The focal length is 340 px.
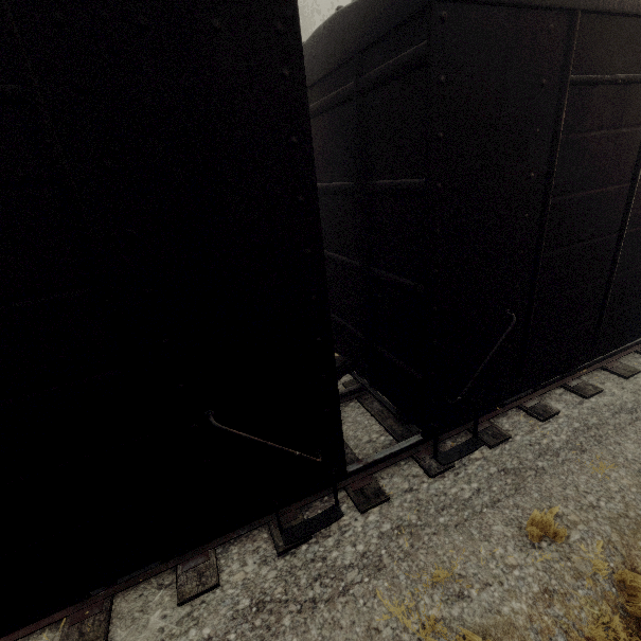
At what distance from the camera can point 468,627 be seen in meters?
3.07

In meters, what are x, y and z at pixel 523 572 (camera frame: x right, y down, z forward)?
(2.07, 2.56, 3.41)

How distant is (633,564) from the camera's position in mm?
3493

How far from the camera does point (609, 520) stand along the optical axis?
379 centimetres

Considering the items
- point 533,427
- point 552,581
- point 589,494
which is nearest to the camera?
point 552,581

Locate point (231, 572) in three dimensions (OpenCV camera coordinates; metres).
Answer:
(-0.94, 2.67, 3.57)

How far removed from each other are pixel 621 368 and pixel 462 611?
5.19 metres

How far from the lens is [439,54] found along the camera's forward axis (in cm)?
223

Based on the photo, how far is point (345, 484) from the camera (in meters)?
4.34

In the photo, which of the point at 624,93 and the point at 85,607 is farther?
the point at 85,607

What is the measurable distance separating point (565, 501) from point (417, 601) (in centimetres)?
220

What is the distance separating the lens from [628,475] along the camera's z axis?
4.26 m

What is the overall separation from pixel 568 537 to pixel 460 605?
1483mm

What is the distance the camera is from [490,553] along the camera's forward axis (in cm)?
345

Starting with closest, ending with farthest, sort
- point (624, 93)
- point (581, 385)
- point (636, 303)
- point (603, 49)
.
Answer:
1. point (603, 49)
2. point (624, 93)
3. point (636, 303)
4. point (581, 385)

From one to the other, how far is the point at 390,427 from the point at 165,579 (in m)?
3.36

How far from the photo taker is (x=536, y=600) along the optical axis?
323cm

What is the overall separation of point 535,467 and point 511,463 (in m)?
0.31

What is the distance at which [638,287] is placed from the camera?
168 inches

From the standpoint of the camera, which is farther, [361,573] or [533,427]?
[533,427]

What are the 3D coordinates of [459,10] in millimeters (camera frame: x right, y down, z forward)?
(894, -1995, 2191)

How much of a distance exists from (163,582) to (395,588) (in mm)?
2422
